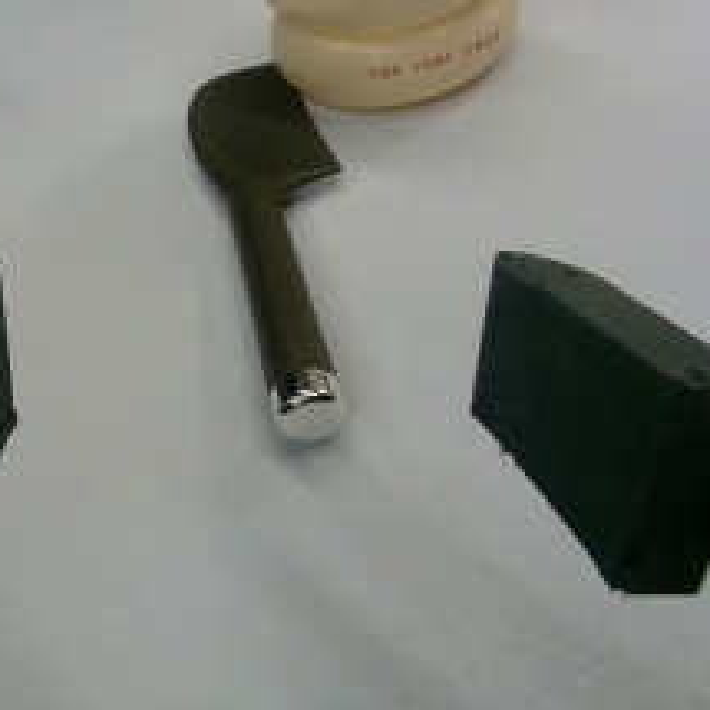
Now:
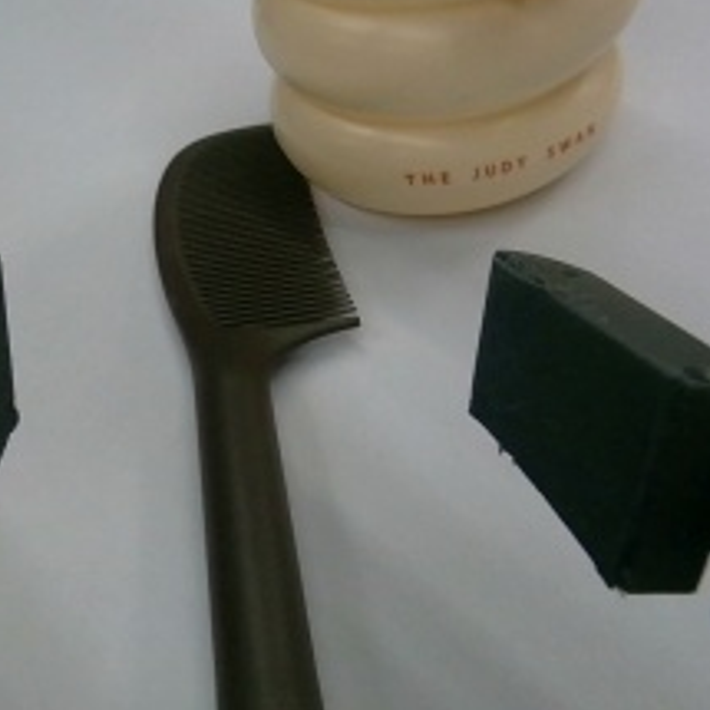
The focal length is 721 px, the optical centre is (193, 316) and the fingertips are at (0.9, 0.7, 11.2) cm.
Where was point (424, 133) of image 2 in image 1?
[379, 40]
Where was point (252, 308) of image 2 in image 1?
[265, 164]
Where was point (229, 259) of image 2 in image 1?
[246, 141]
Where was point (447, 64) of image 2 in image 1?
out of view
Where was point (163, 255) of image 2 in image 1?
[197, 148]
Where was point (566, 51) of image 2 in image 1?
out of view
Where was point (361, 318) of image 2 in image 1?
[344, 167]
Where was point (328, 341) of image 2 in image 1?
[321, 184]
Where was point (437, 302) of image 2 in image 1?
[397, 157]
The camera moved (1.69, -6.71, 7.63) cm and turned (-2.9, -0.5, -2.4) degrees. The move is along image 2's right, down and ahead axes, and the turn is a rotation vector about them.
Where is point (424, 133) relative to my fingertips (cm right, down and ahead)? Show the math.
Same point in image 1: (379, 40)
Lens distortion: small
Corrected for the turn = (379, 40) rotated by (2.9, 0.5, 2.4) degrees = (402, 5)
Disparity in y = 5 - 133 = -128 px
Pixels from centre = 5 - 316 = -311 px
Depth = (focal length * move down - pixels from centre * move ahead) / disparity = (721 * (-6.71) - (-311) * 7.63) / (-128) = (-4837.91 - (-2372.93)) / (-128) = -2464.98 / (-128) = 19.3 cm
Right of the camera = (x - centre x) * depth / focal length = (424 - 193) * 19.3 / 721 = 6.2 cm
Down from the camera = (y - centre y) * depth / focal length = (133 - 316) * 19.3 / 721 = -4.9 cm
From the fingertips = (right, down, depth) - fingertips = (6.2, -4.9, 19.3) - (0.9, 0.7, 11.2) = (5.3, -5.6, 8.1) cm
Is that point where the fingertips would close? no
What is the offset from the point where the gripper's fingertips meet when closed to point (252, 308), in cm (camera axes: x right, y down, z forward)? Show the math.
Same point in image 1: (265, 164)
Lens distortion: small
Corrected for the turn = (265, 164) rotated by (2.9, 0.5, 2.4) degrees = (279, 129)
Disparity in y = 129 - 308 = -179 px
Pixels from centre = 129 - 316 = -187 px
Depth = (focal length * move down - pixels from centre * move ahead) / disparity = (721 * (-6.71) - (-187) * 7.63) / (-179) = (-4837.91 - (-1426.81)) / (-179) = -3411.1 / (-179) = 19.1 cm
Right of the camera = (x - centre x) * depth / focal length = (252 - 193) * 19.1 / 721 = 1.6 cm
Down from the camera = (y - centre y) * depth / focal length = (308 - 316) * 19.1 / 721 = -0.2 cm
From the fingertips = (right, down, depth) - fingertips = (1.6, -0.2, 19.1) - (0.9, 0.7, 11.2) = (0.7, -0.9, 7.9) cm
Is that point where the fingertips would close? no
